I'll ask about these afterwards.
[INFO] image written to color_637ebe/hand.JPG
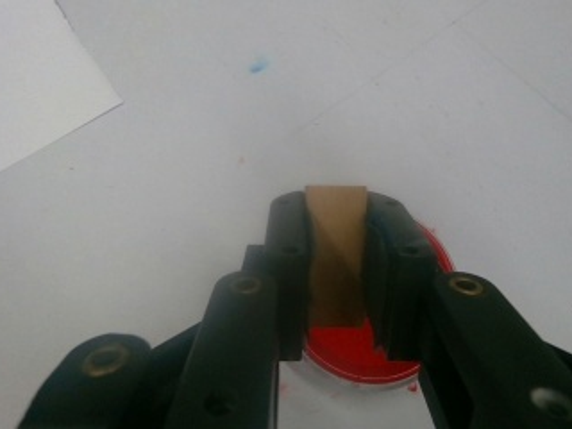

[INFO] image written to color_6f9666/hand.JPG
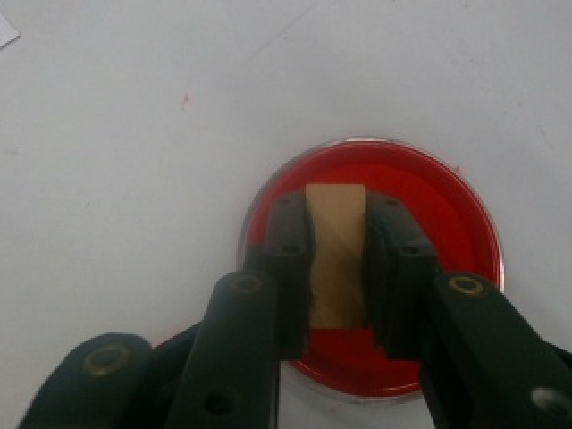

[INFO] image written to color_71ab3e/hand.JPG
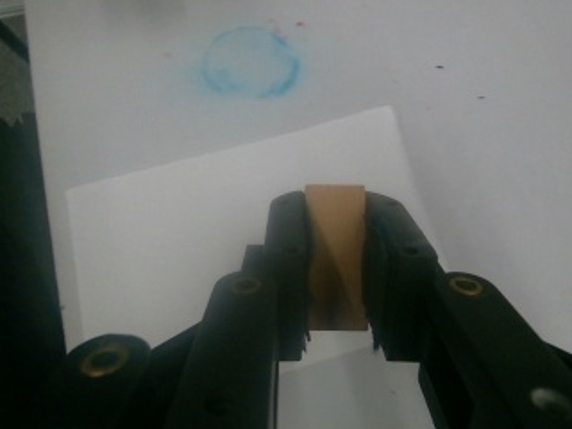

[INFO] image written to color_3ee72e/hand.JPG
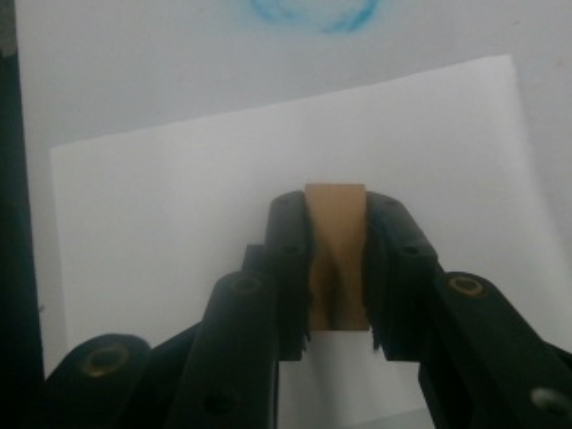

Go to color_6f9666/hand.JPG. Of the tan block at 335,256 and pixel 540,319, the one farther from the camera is pixel 540,319.
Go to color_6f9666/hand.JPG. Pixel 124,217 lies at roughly 13.5 centimeters from the camera.
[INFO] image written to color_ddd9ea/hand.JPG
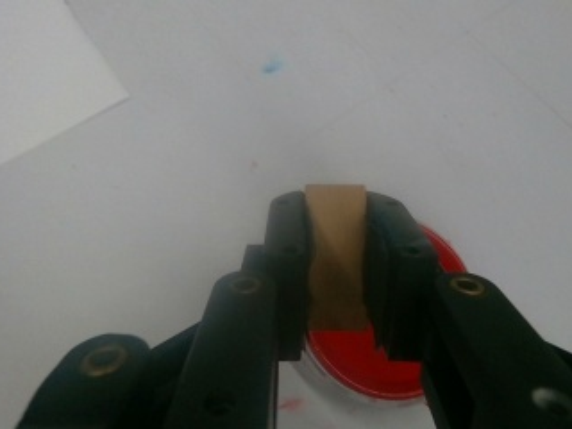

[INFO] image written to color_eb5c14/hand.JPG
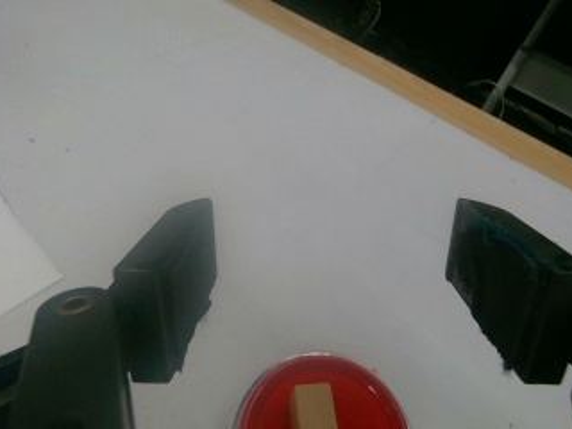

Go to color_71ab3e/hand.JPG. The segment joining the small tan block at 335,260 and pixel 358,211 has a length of 1.3 centimeters.
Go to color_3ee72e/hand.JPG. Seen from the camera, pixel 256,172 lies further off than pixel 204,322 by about 6.0 centimeters.
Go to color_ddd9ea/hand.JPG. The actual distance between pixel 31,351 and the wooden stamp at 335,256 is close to 13.5 centimeters.
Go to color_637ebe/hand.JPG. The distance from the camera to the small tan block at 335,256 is 9.7 centimeters.
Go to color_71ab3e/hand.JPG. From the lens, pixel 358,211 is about 9.7 centimeters away.
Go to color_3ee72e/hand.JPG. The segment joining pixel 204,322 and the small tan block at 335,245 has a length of 4.1 centimeters.
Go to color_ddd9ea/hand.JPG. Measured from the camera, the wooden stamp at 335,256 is 9.7 centimeters away.
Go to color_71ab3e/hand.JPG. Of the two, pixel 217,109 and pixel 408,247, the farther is pixel 217,109.
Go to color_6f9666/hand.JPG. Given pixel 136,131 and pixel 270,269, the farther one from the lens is pixel 136,131.
